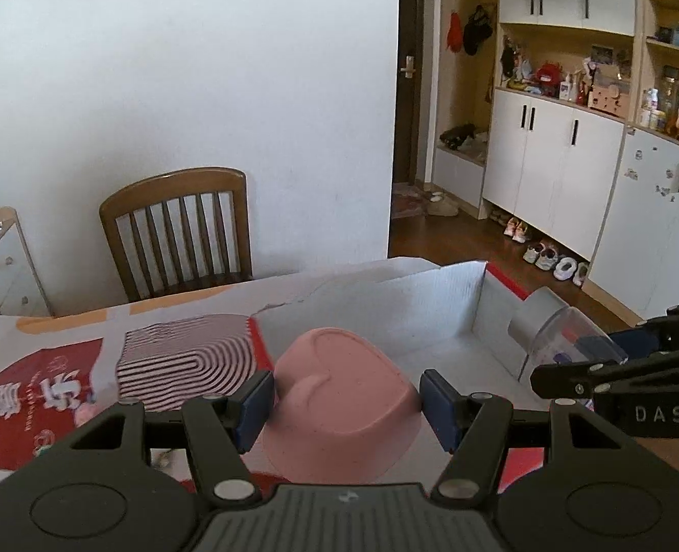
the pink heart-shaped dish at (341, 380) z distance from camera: 13.2 cm.
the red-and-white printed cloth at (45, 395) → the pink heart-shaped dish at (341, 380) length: 45.1 cm.
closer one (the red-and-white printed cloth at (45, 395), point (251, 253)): The red-and-white printed cloth at (45, 395).
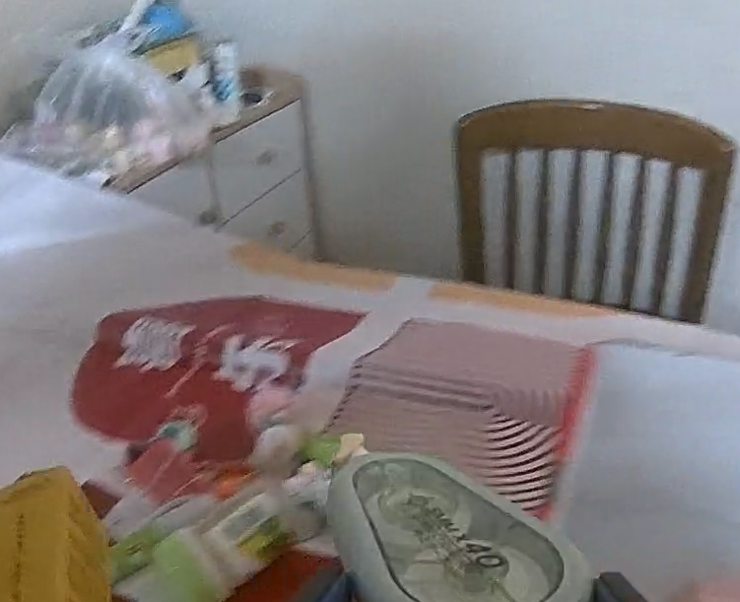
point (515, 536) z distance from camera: 13.8 cm.
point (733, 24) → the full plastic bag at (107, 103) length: 94.5 cm.
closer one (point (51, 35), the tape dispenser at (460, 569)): The tape dispenser at (460, 569).
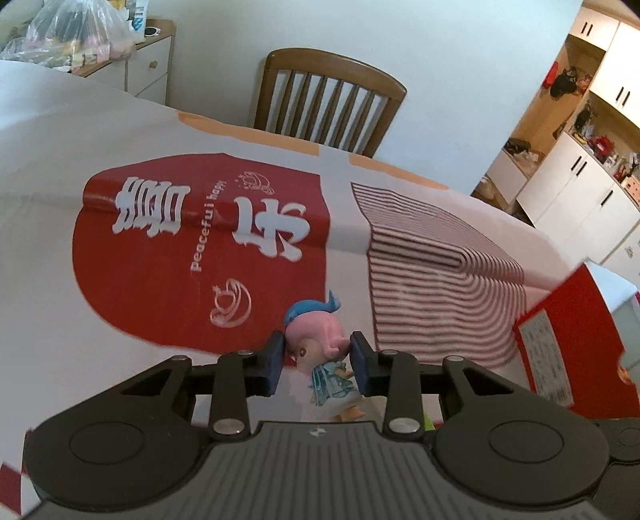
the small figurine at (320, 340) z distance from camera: 14.0 cm.
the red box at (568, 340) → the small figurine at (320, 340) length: 23.7 cm.
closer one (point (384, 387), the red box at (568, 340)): Point (384, 387).
